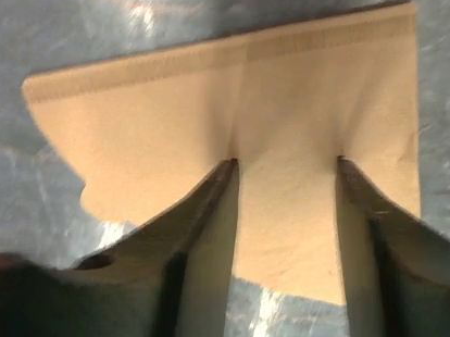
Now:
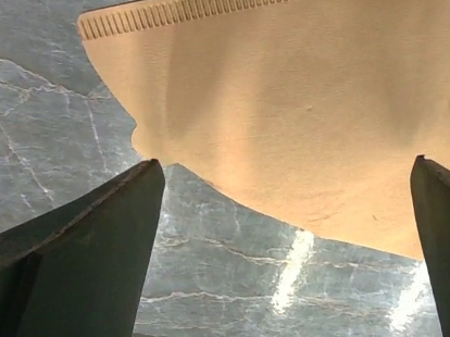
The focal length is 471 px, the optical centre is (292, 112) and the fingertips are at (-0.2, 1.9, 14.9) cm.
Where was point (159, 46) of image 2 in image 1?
[106, 108]
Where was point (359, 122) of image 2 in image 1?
[310, 180]
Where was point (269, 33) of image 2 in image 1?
[216, 95]
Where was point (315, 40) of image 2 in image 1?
[263, 102]
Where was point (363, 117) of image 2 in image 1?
[314, 175]
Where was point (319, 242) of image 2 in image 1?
[275, 297]
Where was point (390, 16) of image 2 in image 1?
[336, 79]
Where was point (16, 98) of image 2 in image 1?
out of view
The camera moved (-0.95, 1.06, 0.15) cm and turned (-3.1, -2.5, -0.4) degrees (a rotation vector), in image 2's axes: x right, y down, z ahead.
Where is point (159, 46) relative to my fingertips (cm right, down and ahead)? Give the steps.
Same point in image 1: (106, 108)
Lens distortion: small
Corrected for the turn = (106, 108) rotated by (3.1, 2.5, 0.4) degrees = (129, 82)
Parallax in y = 82 - 46 = 36 px
Pixels from centre = 82 - 112 = -30 px
Depth = (focal length * move down - pixels from centre * move ahead) / parallax = (471 * 1.06 - (-30) * 0.15) / 36 = (499.26 - (-4.5)) / 36 = 503.76 / 36 = 14.0 cm
Right of the camera = (x - centre x) * depth / focal length = (159 - 292) * 14.0 / 471 = -4.0 cm
Down from the camera = (y - centre y) * depth / focal length = (46 - 112) * 14.0 / 471 = -2.0 cm
From the fingertips = (right, down, depth) - fingertips = (-4.0, -2.0, 14.0) - (-0.2, 1.9, 14.9) = (-3.8, -3.9, -0.9) cm
Between the fingers? no
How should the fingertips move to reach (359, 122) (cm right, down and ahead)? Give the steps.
Same point in image 1: (310, 180)
Lens distortion: small
Corrected for the turn = (310, 180) rotated by (3.1, 2.5, 0.4) degrees = (330, 154)
Parallax in y = 154 - 122 = 32 px
Pixels from centre = 154 - 112 = 42 px
Depth = (focal length * move down - pixels from centre * move ahead) / parallax = (471 * 1.06 - 42 * 0.15) / 32 = (499.26 - 6.3) / 32 = 492.96 / 32 = 15.4 cm
Right of the camera = (x - centre x) * depth / focal length = (359 - 292) * 15.4 / 471 = 2.2 cm
Down from the camera = (y - centre y) * depth / focal length = (122 - 112) * 15.4 / 471 = 0.3 cm
From the fingertips = (right, down, depth) - fingertips = (2.2, 0.3, 15.4) - (-0.2, 1.9, 14.9) = (2.4, -1.6, 0.5) cm
Between the fingers? maybe
